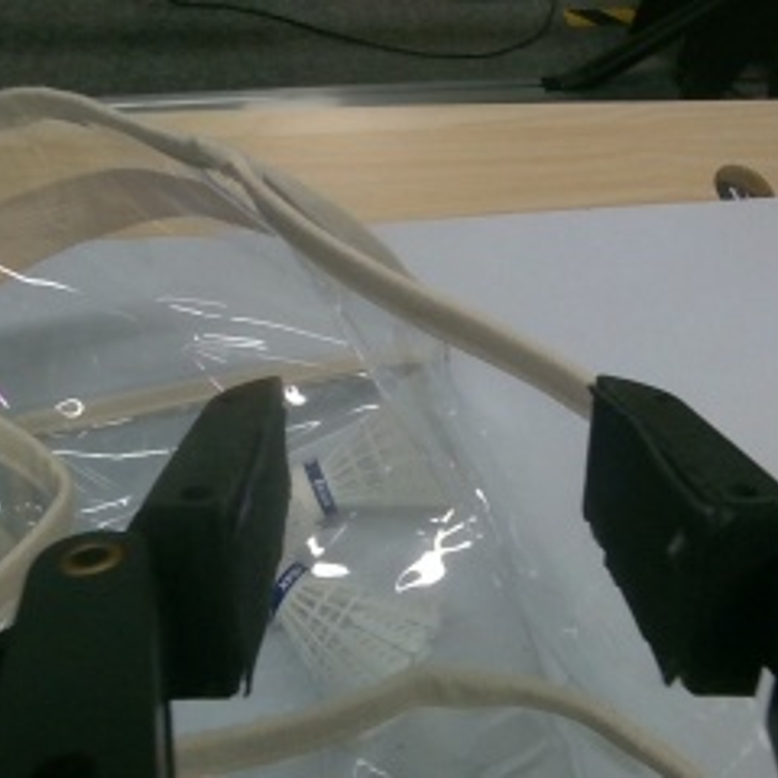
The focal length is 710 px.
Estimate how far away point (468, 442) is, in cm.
34.7
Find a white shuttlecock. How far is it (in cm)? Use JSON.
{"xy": [361, 468], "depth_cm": 30.7}
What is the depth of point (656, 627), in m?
0.081
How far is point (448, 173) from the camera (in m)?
0.437
